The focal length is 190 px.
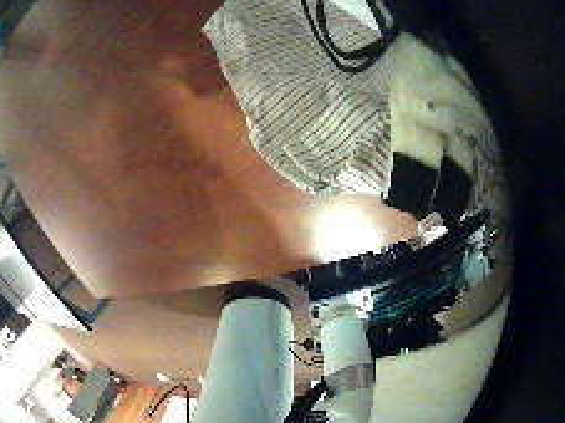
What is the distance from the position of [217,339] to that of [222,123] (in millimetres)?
1144

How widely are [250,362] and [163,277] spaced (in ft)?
2.592

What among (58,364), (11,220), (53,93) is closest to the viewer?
(53,93)

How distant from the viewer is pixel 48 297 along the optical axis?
246mm

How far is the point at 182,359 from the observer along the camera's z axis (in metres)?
1.750

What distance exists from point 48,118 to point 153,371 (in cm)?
405.7

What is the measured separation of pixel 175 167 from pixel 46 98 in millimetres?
244

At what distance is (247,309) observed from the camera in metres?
1.032

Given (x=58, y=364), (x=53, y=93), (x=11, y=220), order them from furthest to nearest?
(x=58, y=364), (x=11, y=220), (x=53, y=93)

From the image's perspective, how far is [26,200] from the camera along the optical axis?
129 mm

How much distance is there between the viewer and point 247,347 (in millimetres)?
813

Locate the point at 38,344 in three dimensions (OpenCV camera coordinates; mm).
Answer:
(-6089, 3757, 1070)

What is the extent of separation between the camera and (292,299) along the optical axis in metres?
1.269

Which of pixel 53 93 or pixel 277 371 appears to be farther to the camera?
pixel 277 371

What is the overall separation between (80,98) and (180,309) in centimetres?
168.4

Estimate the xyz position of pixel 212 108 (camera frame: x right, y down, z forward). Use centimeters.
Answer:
(-5.8, -10.6, 17.0)

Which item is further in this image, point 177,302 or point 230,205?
point 177,302

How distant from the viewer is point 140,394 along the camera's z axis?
2194 mm

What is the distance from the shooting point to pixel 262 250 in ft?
0.792

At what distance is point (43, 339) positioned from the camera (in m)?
1.313

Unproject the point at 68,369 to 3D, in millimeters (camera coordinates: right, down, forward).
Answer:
(-6629, 5773, 1896)

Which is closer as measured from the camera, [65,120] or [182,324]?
[65,120]

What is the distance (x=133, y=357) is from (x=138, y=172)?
3635 mm
